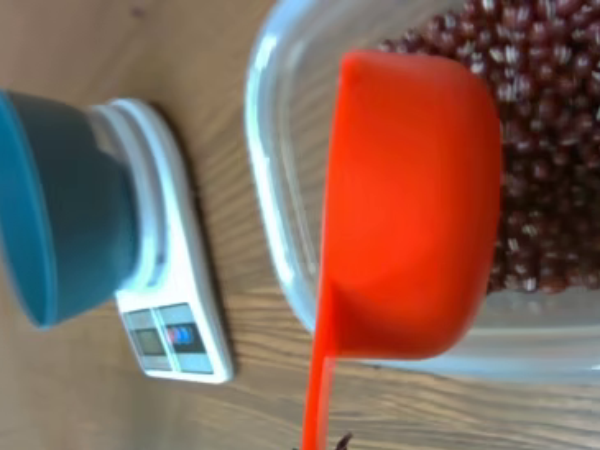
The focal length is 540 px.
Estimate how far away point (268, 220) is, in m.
0.186
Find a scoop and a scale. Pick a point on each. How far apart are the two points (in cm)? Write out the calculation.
Scoop: pixel (415, 148), depth ≈ 9.1 cm
Scale: pixel (166, 296), depth ≈ 39.8 cm
Difference across the image ≈ 13.6 cm
Depth difference = 39.8 - 9.1 = 30.7 cm
Straight-line distance = √(difference across the image² + depth difference²) = √(13.6² + 30.7²) = 33.6 cm
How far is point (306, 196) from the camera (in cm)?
18.8
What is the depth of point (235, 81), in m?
0.316
